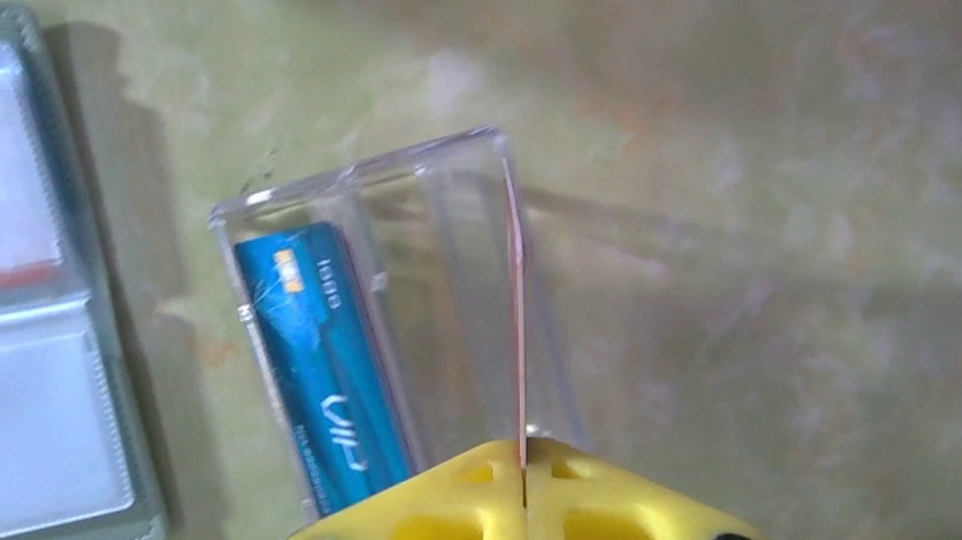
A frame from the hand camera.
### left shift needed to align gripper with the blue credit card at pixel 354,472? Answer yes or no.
Yes.

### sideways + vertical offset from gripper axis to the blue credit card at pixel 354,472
Left: 4 cm, then down: 5 cm.

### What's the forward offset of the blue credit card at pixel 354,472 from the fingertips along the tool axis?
5 cm.

